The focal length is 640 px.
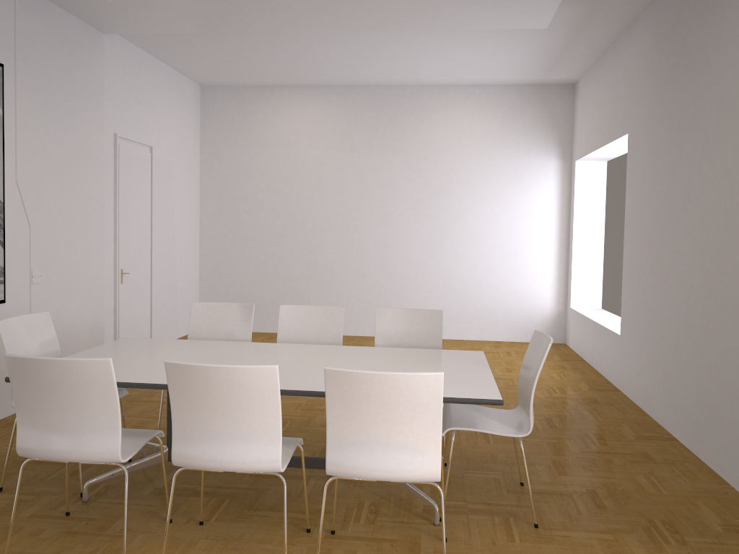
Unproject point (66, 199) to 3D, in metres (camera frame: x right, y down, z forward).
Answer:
(-2.66, -0.56, 5.61)

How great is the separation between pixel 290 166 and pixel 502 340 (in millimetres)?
3820

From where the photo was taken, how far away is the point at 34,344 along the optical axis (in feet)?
12.4

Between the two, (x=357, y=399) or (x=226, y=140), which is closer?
(x=357, y=399)

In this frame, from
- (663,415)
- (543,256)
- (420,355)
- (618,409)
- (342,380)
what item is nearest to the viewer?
(342,380)

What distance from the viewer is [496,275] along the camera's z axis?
8.79m

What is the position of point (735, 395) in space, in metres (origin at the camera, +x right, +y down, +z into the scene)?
(2.17, 0.78, 3.80)

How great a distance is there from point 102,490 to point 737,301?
150 inches

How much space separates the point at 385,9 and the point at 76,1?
256 cm

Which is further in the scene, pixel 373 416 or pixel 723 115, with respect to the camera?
pixel 723 115

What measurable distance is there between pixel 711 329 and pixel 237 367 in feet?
10.4

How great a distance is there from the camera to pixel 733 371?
3.82 meters

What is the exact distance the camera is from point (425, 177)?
348 inches

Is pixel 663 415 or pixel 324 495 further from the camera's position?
pixel 663 415

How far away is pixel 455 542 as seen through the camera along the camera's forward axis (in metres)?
3.05

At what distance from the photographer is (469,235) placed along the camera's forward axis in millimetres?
8807

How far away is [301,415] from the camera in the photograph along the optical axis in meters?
5.10

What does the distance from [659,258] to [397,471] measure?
3.49m

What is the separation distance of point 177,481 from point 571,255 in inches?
247

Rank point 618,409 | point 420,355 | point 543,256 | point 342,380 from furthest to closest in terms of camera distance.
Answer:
point 543,256, point 618,409, point 420,355, point 342,380

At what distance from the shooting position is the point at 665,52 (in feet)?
16.8

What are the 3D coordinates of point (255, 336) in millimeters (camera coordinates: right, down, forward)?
(-1566, 1005, 8814)

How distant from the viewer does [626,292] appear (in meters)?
6.00
